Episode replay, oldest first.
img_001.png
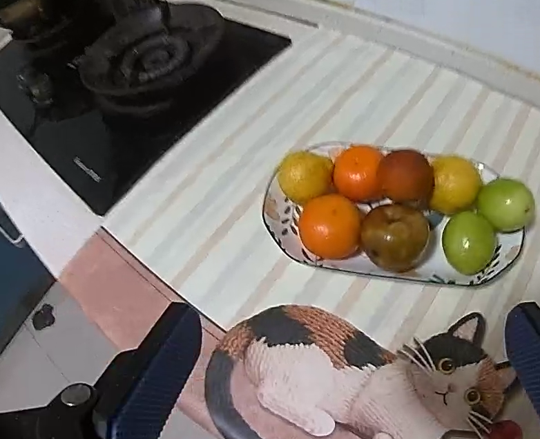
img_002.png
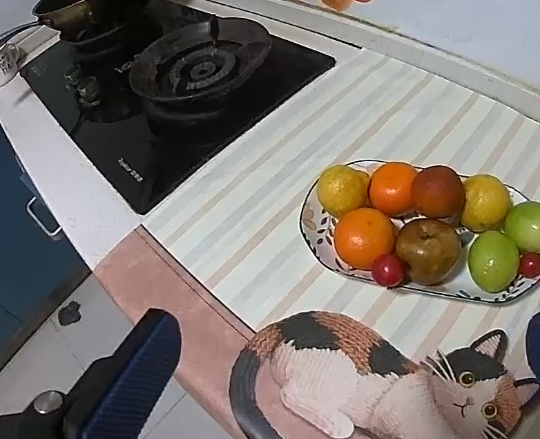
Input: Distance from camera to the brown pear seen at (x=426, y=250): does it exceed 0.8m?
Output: No
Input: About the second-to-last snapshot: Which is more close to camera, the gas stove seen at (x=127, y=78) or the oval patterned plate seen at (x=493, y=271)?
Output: oval patterned plate
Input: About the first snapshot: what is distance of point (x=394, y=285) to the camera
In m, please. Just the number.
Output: 0.41
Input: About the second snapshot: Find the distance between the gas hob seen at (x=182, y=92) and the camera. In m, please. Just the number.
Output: 0.65
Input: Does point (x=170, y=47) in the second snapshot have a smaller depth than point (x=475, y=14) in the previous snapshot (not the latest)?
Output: No
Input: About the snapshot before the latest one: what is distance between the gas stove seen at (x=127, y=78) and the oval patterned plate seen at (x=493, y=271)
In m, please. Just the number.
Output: 0.59
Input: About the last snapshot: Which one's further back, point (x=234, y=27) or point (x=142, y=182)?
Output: point (x=234, y=27)
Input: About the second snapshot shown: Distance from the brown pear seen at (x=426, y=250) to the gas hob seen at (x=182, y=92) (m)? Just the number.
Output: 0.47
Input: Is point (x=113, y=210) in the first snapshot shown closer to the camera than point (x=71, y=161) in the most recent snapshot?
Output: Yes
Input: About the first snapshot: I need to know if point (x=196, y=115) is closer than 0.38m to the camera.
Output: No
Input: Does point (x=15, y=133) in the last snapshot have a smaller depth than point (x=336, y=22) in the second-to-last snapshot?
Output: No
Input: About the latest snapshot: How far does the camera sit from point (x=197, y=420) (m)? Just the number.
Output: 1.13
